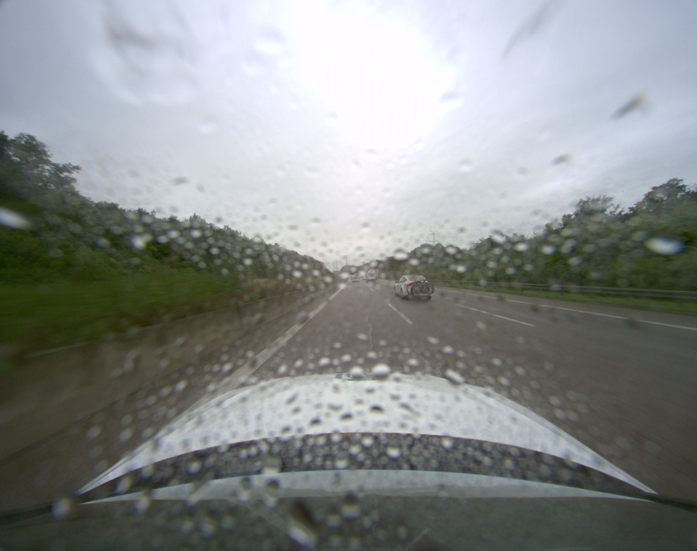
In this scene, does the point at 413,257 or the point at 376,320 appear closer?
the point at 376,320

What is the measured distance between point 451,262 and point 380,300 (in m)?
43.6

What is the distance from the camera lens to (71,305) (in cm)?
316

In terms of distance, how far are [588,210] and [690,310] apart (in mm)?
70779

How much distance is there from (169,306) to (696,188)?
85686 mm

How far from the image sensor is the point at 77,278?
4.20m

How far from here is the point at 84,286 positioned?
422 cm

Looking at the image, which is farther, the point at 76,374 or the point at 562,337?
the point at 562,337

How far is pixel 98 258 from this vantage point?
362 cm

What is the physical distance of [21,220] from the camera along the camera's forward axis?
1559 inches

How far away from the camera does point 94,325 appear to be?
10.9ft

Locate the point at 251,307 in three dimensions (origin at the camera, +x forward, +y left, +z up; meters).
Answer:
(7.74, 3.01, -0.97)

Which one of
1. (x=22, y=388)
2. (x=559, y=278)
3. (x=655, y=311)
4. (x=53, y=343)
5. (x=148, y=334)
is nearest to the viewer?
(x=22, y=388)

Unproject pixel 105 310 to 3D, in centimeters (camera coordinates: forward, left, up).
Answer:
(342, 326, -47)

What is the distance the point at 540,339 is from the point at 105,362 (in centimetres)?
809

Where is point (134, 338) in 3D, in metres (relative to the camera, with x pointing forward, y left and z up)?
(3.66, 3.06, -0.89)

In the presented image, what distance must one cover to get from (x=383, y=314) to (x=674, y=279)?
51.6ft

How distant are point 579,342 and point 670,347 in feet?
5.16

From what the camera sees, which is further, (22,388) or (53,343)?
(53,343)

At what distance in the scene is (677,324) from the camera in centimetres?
782

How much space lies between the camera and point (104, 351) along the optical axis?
3.22 metres

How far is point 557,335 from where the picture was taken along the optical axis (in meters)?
6.63

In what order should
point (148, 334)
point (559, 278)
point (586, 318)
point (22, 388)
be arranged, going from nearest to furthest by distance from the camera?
point (22, 388) → point (148, 334) → point (586, 318) → point (559, 278)
